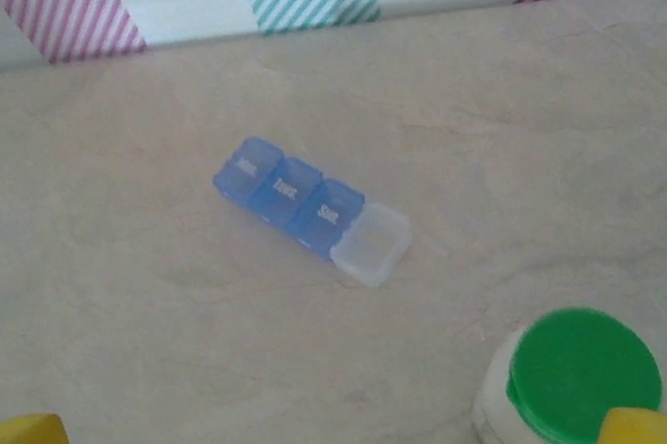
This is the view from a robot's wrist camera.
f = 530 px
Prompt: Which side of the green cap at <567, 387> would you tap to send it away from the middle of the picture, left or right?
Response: left

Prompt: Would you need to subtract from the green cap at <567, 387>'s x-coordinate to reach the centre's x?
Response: yes

